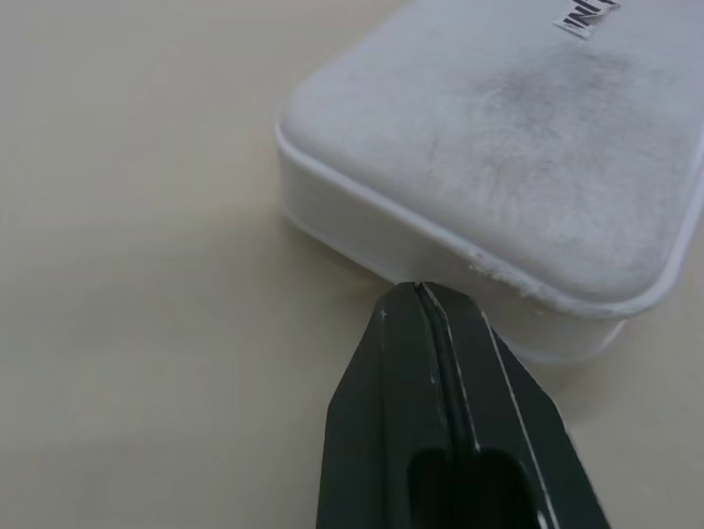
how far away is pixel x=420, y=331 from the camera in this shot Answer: I'd say 7.0 cm.
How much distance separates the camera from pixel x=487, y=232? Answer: Estimated at 8.3 cm.
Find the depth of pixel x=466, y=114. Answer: The camera is 9.8 cm from pixel x=466, y=114.
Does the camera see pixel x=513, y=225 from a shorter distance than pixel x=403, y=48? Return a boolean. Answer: true
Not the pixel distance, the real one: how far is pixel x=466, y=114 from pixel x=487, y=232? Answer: Close to 2.9 cm.
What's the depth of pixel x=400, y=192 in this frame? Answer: That's 8.8 cm.
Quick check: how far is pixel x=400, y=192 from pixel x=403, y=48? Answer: It's about 4.3 cm.
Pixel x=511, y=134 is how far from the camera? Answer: About 9.5 cm.
